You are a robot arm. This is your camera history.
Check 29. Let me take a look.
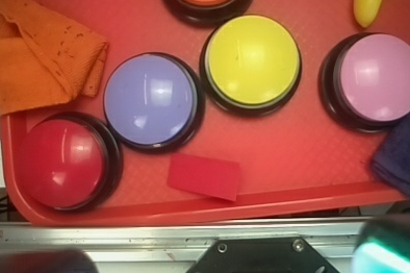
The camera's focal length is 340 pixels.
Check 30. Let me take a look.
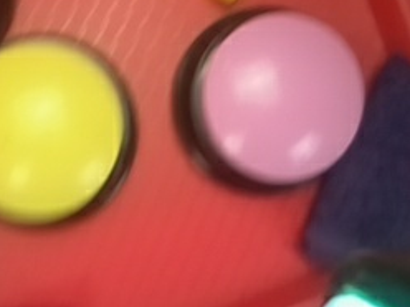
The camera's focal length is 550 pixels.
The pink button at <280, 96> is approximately 7.6 centimetres in width.
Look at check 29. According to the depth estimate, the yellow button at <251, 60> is 27.0 centimetres from the camera.
